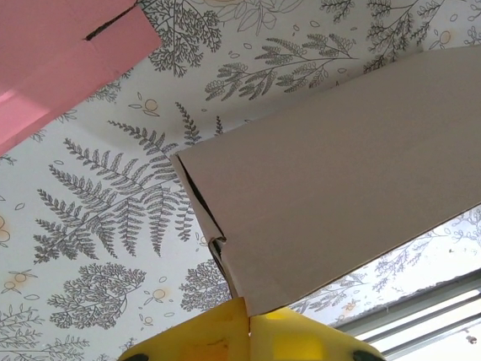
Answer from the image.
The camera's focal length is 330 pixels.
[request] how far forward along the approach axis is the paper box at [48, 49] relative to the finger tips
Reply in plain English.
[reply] Only counting the approach direction, the paper box at [48, 49] is forward of the fingertip plane by 11.7 centimetres.
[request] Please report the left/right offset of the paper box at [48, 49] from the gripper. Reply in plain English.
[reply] Lining my fingers up with the paper box at [48, 49] takes a sideways move of 10.5 centimetres left.
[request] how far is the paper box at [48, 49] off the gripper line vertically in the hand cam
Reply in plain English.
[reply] Viewed through the wrist-mounted camera, the paper box at [48, 49] is displaced vertically from the gripper's boresight by 6.6 centimetres up.
